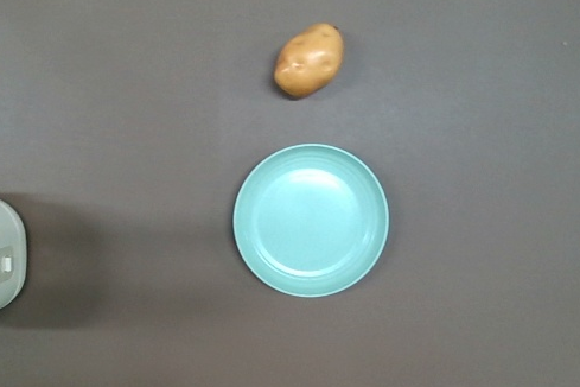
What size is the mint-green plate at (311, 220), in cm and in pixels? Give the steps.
Actual size ≈ 20.1 cm
Edges: (233, 220), (389, 220)
Size in pixels = 389 − 233 = 156 px
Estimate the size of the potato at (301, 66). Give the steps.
Actual size ≈ 9.3 cm
Edges: (275, 84), (342, 39)
Size in pixels = √((342 − 275)² + (84 − 39)²) = 81 px
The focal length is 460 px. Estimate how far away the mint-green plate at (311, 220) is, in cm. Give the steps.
Depth = focal length × actual size / size in pixels = 460 × 20.1 / 156 = 59.3 cm
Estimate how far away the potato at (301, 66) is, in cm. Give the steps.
Depth = focal length × actual size / size in pixels = 460 × 9.3 / 81 = 52.8 cm
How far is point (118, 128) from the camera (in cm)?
60.1
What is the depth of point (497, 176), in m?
0.59
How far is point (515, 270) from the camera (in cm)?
61.5
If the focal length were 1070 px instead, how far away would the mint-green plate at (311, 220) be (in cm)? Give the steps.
Depth = focal length × actual size / size in pixels = 1070 × 20.1 / 156 = 137.9 cm
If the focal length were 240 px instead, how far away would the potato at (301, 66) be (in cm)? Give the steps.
Depth = focal length × actual size / size in pixels = 240 × 9.3 / 81 = 27.6 cm
